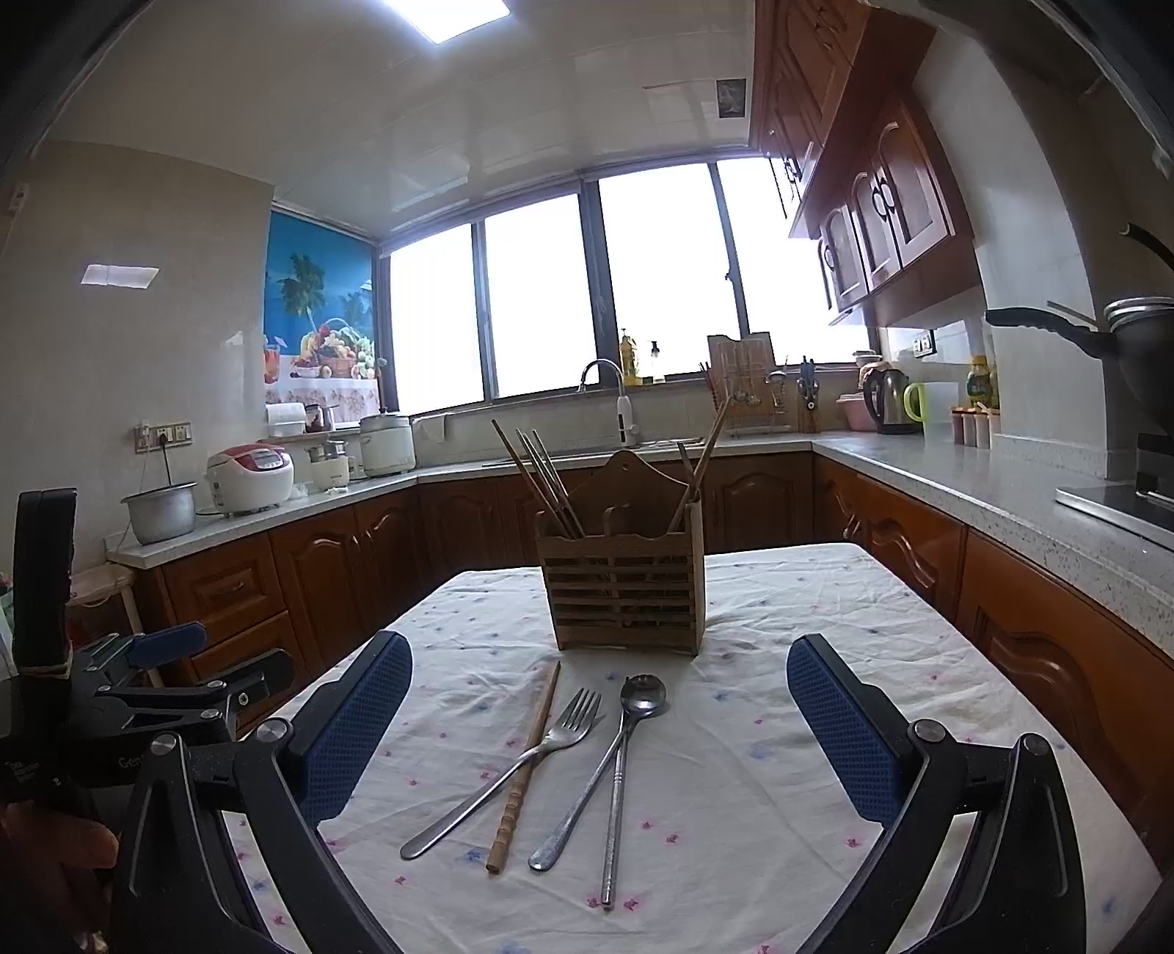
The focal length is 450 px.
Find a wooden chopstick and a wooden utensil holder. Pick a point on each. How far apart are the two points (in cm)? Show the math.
Wooden chopstick: pixel (499, 853), depth ≈ 18.7 cm
Wooden utensil holder: pixel (625, 591), depth ≈ 40.5 cm
Gap across the image ≈ 13.6 cm
Depth gap = 40.5 - 18.7 = 21.8 cm
Straight-line distance = √(gap across the image² + depth gap²) = √(13.6² + 21.8²) = 25.7 cm
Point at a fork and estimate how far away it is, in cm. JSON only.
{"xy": [577, 720], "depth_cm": 30.9}
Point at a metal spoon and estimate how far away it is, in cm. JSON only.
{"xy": [642, 697], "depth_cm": 31.3}
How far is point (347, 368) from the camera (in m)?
2.103
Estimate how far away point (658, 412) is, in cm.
191.8
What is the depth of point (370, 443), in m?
1.870
